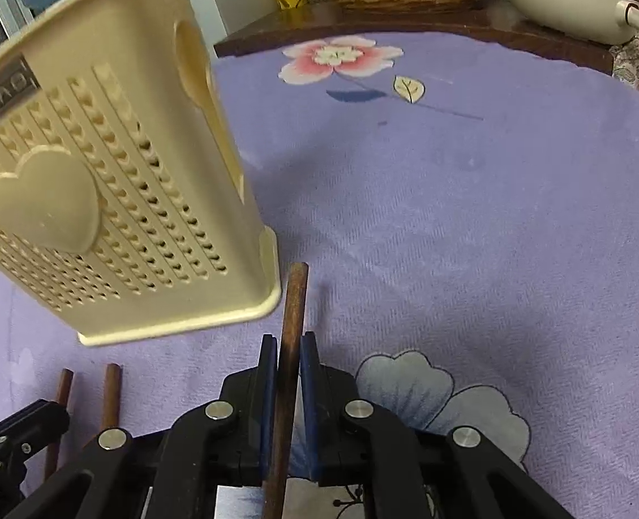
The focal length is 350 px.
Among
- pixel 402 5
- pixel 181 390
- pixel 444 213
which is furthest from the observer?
pixel 402 5

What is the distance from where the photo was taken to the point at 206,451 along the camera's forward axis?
0.211 feet

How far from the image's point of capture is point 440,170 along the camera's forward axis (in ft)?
0.696

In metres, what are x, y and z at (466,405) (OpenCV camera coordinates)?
(0.060, 0.058, 0.122)

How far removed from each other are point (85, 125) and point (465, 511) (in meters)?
0.134

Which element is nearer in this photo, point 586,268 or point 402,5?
point 586,268

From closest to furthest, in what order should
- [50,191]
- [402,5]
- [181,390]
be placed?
[50,191] < [181,390] < [402,5]

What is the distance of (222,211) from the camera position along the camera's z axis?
4.78 inches

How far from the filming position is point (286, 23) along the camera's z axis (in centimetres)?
61.8

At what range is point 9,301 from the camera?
21.4 centimetres

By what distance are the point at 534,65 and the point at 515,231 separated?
27.2 cm

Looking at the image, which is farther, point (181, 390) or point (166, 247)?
point (181, 390)

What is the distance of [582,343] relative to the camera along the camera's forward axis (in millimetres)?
120

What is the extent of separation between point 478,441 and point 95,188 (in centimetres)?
13.1

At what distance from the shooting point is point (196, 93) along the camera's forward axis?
101mm

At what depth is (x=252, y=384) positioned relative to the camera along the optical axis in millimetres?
89

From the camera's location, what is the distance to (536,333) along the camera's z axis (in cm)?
13.1

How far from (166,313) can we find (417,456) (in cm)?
13.9

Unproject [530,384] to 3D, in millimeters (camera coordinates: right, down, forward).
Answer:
(89, 52, 119)

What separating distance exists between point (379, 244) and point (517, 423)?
0.113m

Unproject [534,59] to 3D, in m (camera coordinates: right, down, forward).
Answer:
(0.259, -0.231, 0.301)

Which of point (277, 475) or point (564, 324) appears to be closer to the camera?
point (277, 475)

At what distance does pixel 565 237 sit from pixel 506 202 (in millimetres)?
42
